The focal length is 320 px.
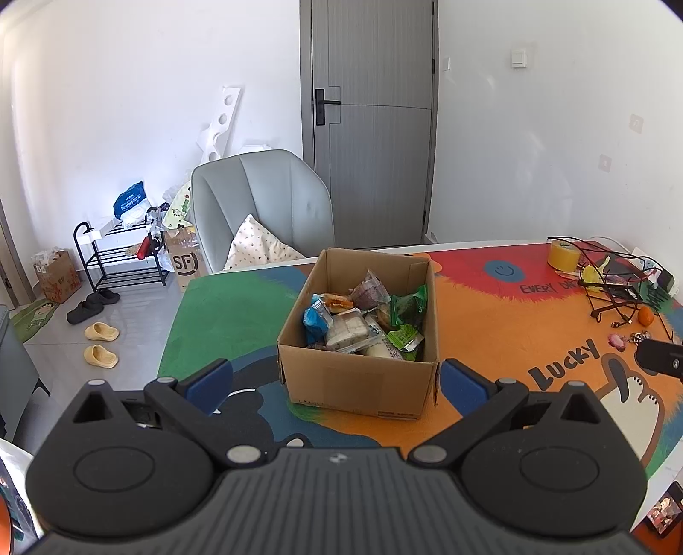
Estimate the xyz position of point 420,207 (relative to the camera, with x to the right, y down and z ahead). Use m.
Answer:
(0.590, -0.555, 2.143)

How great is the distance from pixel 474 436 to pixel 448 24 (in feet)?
7.007

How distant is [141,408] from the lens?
0.081 metres

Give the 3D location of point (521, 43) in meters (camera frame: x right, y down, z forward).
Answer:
(0.783, -1.026, 0.871)

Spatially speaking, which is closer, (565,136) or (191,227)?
(565,136)

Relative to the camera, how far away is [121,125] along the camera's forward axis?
1442 mm

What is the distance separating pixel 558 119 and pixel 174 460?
4.398ft

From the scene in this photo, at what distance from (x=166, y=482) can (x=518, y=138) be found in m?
1.505

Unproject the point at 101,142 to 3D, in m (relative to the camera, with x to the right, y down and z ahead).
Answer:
(-1.506, -0.915, 1.457)

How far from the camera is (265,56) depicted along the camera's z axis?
1.437 m

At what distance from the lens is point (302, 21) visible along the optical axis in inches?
53.13

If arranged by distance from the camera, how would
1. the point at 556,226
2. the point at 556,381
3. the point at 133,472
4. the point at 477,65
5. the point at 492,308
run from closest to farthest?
the point at 133,472 < the point at 556,381 < the point at 492,308 < the point at 556,226 < the point at 477,65

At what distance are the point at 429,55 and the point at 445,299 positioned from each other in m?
1.862

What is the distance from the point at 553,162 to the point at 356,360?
1.181 metres

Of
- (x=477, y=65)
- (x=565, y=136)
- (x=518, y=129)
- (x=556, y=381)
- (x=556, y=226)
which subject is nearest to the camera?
(x=556, y=381)

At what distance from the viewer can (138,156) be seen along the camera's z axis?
157.8 centimetres

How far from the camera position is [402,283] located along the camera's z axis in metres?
0.445

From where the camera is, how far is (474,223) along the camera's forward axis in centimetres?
160.2

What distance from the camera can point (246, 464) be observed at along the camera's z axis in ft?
0.182

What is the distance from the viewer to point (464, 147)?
1.554 meters

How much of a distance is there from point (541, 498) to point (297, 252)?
104.1 cm

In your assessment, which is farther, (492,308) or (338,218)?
(338,218)

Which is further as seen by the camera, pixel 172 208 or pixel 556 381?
pixel 172 208
